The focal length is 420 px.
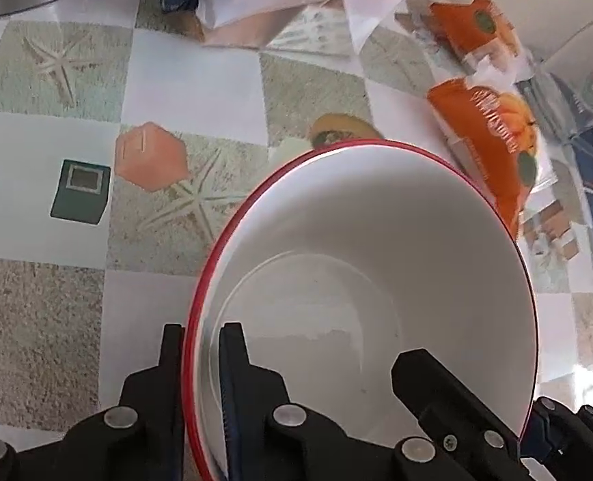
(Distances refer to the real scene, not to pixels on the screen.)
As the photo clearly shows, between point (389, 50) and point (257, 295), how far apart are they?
201 mm

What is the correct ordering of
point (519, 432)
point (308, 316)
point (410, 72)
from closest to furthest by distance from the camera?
point (519, 432)
point (308, 316)
point (410, 72)

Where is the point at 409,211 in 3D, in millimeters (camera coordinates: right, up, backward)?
(39, 10, -139)

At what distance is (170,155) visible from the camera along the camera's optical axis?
16.6 centimetres

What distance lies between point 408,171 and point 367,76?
0.455 ft

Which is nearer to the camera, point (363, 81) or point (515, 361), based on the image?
point (515, 361)

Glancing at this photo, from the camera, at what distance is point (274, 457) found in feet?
0.238

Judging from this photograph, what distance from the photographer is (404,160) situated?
0.398 ft

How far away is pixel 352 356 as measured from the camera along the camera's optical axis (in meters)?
0.160

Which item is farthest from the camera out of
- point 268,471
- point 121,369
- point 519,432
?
point 121,369

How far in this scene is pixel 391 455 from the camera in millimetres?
77

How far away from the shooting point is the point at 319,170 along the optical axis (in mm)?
111

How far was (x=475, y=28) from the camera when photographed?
273 mm

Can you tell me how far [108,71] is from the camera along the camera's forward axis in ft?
0.540

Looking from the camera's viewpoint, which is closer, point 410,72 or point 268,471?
point 268,471

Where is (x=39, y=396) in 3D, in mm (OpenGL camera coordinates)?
(-86, -56, -118)

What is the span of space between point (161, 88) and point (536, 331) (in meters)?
0.181

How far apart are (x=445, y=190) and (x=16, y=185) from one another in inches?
6.07

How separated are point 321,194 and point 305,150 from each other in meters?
0.081

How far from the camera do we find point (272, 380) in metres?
0.094

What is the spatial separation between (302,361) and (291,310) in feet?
0.065

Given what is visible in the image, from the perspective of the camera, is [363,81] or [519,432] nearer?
[519,432]

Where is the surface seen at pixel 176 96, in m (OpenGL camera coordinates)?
(-0.052, 0.066, -0.176)
